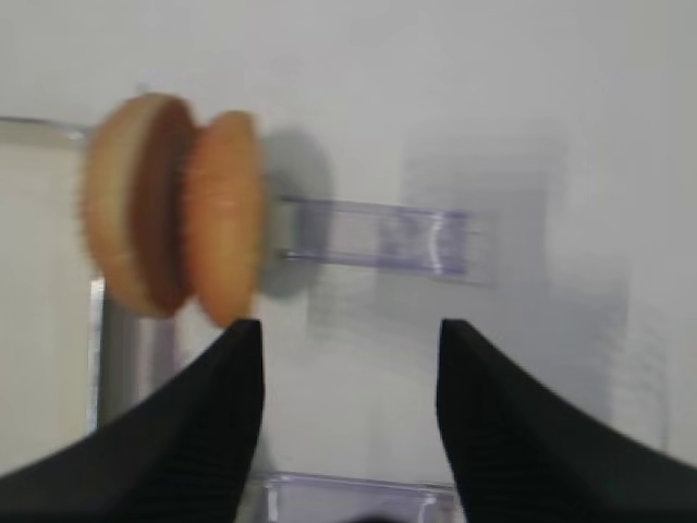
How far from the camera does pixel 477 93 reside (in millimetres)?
273

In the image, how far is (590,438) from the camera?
0.072 meters

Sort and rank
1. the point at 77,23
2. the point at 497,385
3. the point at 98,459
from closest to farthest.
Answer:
the point at 98,459, the point at 497,385, the point at 77,23

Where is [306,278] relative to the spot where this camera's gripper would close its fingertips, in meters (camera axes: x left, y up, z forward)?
(0.023, 0.008, 0.150)

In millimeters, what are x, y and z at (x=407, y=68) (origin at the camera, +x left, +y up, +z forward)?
(-29, 90, 273)

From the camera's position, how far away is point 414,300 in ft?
0.899

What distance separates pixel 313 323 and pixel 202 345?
0.058m

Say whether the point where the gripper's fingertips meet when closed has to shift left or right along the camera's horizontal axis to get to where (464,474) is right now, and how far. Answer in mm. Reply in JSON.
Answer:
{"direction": "right", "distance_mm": 22}

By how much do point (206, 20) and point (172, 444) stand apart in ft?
0.810

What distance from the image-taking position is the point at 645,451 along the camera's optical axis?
7.0 cm

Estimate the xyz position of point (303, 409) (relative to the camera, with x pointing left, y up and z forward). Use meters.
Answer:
(0.025, -0.084, 0.273)

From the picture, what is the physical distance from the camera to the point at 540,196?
0.274 meters

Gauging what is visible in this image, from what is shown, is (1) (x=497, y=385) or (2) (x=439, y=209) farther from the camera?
(2) (x=439, y=209)

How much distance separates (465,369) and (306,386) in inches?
7.30

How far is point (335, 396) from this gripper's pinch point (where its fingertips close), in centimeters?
16.0

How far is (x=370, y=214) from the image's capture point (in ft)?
0.890

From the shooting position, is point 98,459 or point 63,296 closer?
point 98,459

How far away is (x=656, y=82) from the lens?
0.274m

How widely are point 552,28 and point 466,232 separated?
0.111 meters

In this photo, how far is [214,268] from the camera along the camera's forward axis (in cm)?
14.9

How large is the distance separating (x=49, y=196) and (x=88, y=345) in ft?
0.254

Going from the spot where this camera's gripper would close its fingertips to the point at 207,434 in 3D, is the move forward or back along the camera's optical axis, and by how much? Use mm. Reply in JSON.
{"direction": "back", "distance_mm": 44}

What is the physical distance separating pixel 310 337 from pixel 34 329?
0.139 metres

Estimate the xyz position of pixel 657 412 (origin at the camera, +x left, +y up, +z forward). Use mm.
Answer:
(-159, -87, 279)

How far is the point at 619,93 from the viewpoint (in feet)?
0.897

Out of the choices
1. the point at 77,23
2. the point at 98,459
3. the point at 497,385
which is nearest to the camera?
the point at 98,459
